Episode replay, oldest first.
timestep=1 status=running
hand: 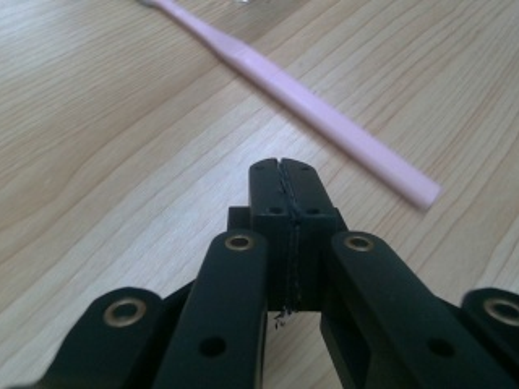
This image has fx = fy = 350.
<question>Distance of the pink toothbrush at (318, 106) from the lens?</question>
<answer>Approx. 160 mm.</answer>
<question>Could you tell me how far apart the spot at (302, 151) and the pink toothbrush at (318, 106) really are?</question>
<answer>Approx. 25 mm.</answer>
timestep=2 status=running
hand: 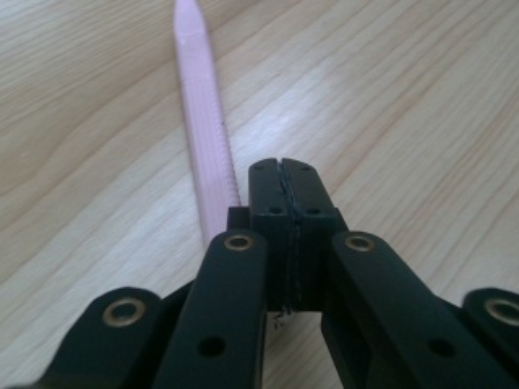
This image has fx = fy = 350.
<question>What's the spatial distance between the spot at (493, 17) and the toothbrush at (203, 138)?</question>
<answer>Approx. 149 mm.</answer>
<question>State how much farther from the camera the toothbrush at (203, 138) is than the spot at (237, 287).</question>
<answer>Approx. 54 mm.</answer>
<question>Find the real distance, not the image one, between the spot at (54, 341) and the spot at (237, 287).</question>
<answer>Approx. 64 mm.</answer>
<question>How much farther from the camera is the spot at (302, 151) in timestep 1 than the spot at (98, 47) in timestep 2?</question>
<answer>24 mm.</answer>
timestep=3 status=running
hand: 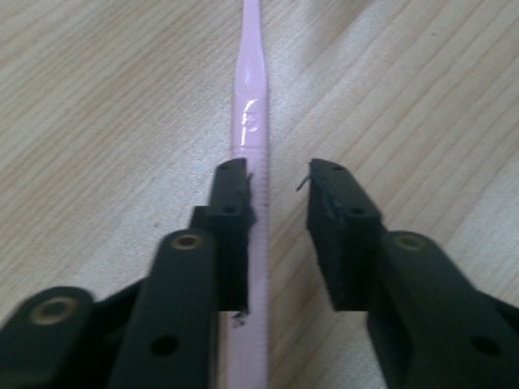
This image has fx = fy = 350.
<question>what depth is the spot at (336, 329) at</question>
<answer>Approx. 115 mm.</answer>
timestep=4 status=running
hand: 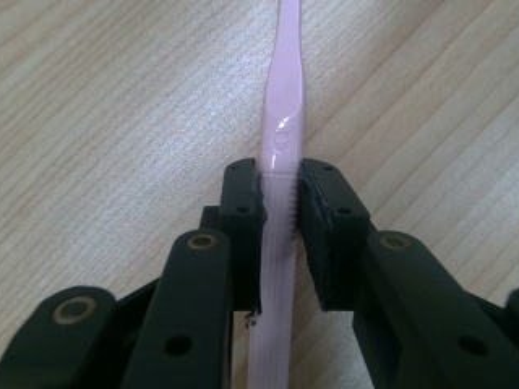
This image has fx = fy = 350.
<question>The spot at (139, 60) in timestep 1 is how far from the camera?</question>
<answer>Approx. 158 mm.</answer>
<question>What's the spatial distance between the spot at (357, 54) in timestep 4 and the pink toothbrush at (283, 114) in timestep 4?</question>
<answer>Approx. 31 mm.</answer>
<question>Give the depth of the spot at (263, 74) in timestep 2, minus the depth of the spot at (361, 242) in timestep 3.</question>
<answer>55 mm.</answer>
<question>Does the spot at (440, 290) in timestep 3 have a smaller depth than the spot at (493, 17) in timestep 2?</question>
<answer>Yes.</answer>
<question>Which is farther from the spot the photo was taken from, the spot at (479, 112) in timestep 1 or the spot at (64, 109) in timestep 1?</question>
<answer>The spot at (479, 112) in timestep 1.</answer>
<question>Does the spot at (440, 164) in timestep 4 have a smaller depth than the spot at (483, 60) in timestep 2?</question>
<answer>Yes.</answer>
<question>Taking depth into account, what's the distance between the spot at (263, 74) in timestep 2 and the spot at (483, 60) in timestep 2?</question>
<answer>Approx. 98 mm.</answer>
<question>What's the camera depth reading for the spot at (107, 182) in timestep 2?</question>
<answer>Approx. 110 mm.</answer>
